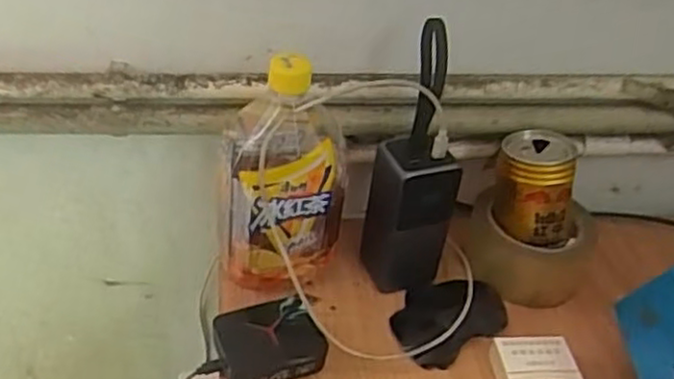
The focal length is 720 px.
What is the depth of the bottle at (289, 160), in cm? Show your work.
Edges: (283, 53), (283, 285)
Actual size: about 18.1 cm
Size in pixels = 285 - 53 = 232 px
Distance = focal length * actual size / size in pixels = 720 * 18.1 / 232 = 56.2 cm
